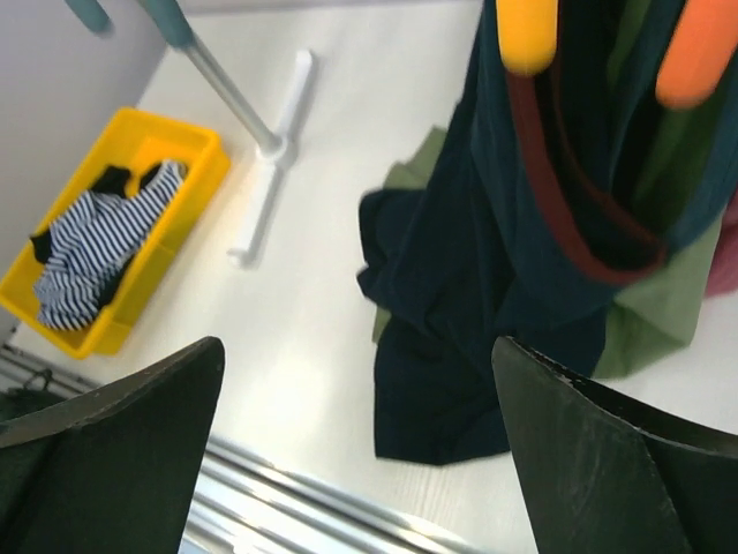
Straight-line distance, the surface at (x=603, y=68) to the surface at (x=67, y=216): 767 mm.
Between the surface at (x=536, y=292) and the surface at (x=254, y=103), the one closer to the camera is the surface at (x=536, y=292).
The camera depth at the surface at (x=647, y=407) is 89 mm.
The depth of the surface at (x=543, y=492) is 108 mm.
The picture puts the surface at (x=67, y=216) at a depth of 708 mm.
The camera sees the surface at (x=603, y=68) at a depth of 223 mm.
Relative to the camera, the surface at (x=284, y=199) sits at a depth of 657 mm.
